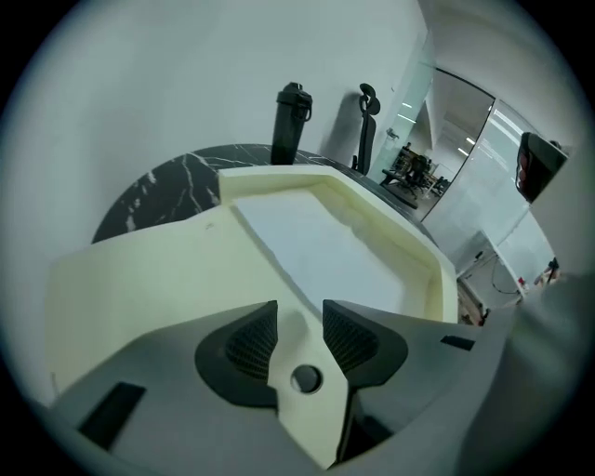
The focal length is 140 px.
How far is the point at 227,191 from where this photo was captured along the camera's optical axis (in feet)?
0.585

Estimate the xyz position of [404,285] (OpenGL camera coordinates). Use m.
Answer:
(0.154, -0.072, -0.169)

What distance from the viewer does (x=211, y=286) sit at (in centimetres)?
12.0

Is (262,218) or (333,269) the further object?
(262,218)

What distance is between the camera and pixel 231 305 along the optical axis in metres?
0.114

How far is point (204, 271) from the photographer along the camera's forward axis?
0.419 feet

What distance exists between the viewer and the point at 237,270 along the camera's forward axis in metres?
0.139

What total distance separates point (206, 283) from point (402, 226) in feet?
0.899

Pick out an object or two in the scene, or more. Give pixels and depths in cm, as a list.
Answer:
- paper [320,250]: 17.9 cm
- black bottle [289,120]: 28.1 cm

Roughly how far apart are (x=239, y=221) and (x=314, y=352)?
6.88 inches

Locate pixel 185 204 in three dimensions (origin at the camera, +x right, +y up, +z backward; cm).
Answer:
(-18.3, 5.1, -18.8)

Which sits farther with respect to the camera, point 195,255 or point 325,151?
point 325,151

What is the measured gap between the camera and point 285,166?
227 millimetres

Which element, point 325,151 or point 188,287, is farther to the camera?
point 325,151

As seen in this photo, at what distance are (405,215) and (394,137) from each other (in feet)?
4.720

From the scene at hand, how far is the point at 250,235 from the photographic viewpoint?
171mm

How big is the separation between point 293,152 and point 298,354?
0.430 m

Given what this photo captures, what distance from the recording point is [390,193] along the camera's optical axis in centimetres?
48.5
